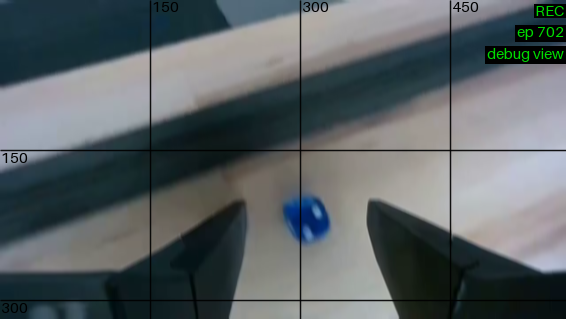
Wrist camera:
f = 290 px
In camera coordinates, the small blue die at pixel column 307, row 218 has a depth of 10.8 cm.
